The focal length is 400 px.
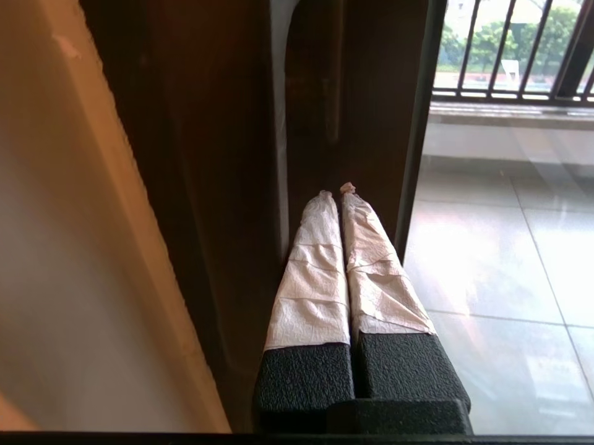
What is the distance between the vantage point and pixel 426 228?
1.671 meters

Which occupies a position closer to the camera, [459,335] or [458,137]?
[459,335]

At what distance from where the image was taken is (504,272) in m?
1.468

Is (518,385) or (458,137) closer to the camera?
(518,385)

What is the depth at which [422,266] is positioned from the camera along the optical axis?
1504 millimetres

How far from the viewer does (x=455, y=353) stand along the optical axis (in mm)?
1218

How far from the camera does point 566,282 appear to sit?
4.668 ft

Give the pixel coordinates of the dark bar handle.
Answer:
(331, 93)

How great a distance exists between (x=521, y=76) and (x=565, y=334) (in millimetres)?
1165

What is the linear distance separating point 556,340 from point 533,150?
982mm

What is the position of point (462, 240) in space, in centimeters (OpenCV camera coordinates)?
(67.3, 7.3, 161.2)

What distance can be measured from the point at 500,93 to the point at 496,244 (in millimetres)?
750

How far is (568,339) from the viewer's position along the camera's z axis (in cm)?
124.2

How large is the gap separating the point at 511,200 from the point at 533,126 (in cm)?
34.5

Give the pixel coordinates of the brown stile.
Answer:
(361,123)

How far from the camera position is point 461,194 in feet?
6.050

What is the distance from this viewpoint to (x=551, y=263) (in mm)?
1494

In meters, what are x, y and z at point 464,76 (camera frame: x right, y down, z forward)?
(0.771, -0.671, 1.835)

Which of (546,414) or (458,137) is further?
(458,137)
